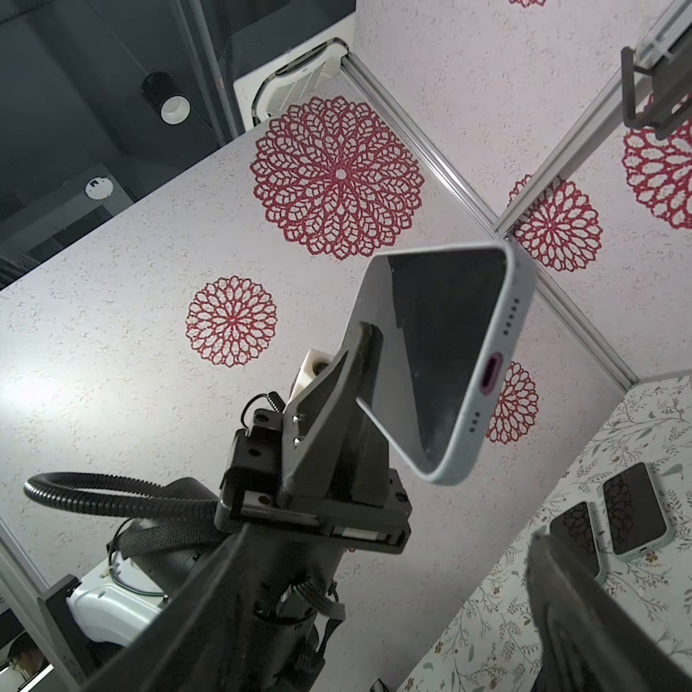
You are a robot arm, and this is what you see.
Question: Is the gripper lined up with the pale blue-grey phone case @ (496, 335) to within 0.022 m? Reply YES or NO.
Answer: NO.

Question: How deep is the pale blue-grey phone case relative to the fingertips, in the gripper's pointing direction?
Answer: 0.036 m.

